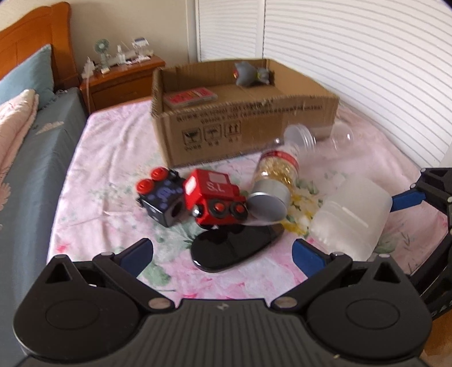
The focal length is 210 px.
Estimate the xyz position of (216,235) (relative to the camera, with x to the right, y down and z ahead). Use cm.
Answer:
(-0.8, 4.5, 18.5)

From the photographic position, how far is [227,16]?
86.3cm

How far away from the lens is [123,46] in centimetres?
107.2

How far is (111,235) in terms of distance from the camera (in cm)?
19.4

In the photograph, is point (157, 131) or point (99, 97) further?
point (99, 97)

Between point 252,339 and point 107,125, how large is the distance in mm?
413

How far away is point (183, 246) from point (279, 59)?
2.501 ft

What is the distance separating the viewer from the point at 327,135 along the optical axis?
29.7 cm

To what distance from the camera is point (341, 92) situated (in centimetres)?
51.8

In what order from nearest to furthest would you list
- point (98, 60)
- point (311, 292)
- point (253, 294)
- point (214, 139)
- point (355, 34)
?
point (311, 292), point (253, 294), point (214, 139), point (355, 34), point (98, 60)

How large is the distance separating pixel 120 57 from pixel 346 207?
52.93 inches

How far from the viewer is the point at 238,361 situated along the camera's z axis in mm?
37

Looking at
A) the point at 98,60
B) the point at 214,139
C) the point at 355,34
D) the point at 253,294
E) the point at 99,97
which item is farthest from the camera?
the point at 98,60

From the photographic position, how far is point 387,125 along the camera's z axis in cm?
42.2

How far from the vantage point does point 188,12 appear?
1.11m

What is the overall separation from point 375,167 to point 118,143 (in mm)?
402

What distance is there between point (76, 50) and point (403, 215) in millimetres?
1603

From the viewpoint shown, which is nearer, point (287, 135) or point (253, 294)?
point (253, 294)

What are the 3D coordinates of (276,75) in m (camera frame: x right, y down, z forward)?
(0.108, -0.231, 0.406)

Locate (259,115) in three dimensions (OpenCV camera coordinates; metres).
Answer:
(0.040, -0.080, 0.241)

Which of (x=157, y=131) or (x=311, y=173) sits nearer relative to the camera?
(x=157, y=131)

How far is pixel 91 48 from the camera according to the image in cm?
94.6

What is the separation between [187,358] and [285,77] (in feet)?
1.45
